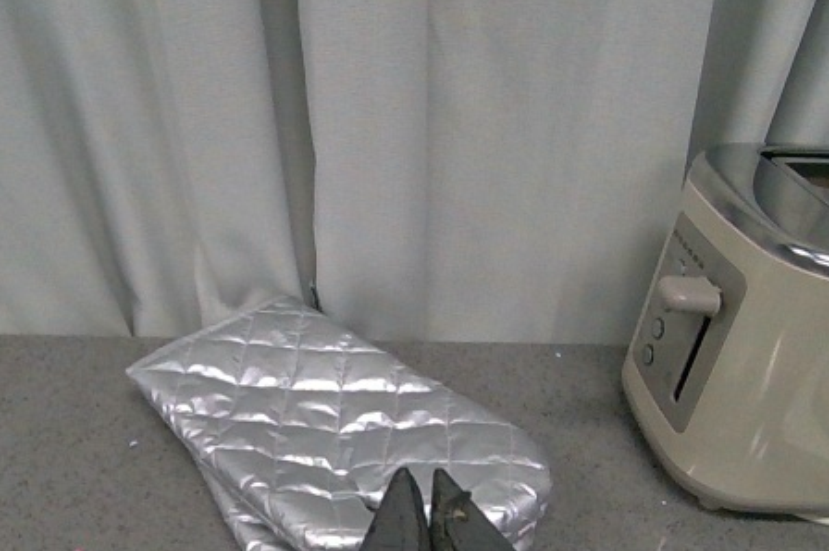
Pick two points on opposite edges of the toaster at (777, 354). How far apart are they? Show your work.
True size ≈ 23.2 cm
Edge pixels: (777, 146), (777, 511)
Size in pixels = 511 - 146 = 365 px
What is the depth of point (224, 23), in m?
0.453
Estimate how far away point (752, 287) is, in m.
0.381
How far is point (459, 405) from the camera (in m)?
0.474
